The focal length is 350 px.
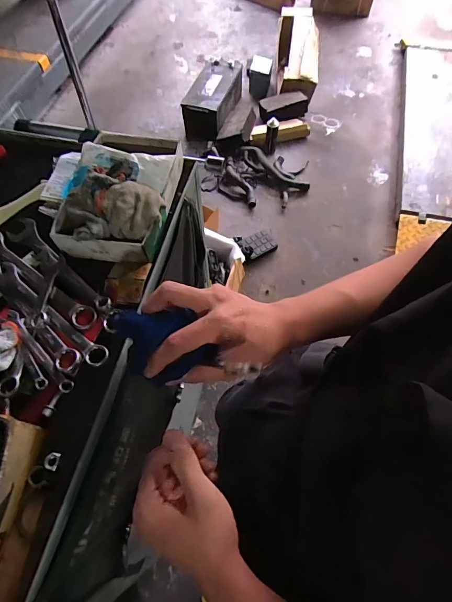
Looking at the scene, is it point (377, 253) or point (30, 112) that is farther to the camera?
point (30, 112)

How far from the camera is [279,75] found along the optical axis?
2280 millimetres

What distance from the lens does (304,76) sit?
2.176 meters

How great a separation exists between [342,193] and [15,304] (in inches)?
70.02

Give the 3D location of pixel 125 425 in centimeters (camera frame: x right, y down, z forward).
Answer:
(-13.2, 16.5, 46.7)

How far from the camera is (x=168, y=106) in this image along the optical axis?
7.494ft

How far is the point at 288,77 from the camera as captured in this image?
222.9 cm

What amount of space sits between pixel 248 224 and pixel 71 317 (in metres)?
1.495

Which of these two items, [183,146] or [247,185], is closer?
[247,185]

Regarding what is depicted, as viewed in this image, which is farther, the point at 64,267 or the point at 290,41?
the point at 290,41

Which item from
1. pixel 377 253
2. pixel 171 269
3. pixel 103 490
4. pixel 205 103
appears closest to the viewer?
pixel 103 490

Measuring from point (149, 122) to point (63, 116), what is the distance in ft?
2.201

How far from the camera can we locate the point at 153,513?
284 mm

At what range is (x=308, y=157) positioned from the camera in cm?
202.8

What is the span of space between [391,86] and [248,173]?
1279mm

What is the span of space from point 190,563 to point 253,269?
1404mm

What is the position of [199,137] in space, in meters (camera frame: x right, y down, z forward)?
(-0.153, -0.949, 2.057)

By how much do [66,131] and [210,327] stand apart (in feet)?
2.046

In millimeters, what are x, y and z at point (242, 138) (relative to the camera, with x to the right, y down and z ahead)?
(93, -919, 2000)

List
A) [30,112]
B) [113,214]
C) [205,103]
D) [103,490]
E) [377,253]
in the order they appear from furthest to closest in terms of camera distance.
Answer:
[30,112] > [205,103] > [377,253] > [113,214] > [103,490]

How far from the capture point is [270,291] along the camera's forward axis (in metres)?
1.595

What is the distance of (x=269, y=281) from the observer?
1.615 m

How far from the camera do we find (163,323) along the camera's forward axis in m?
0.313
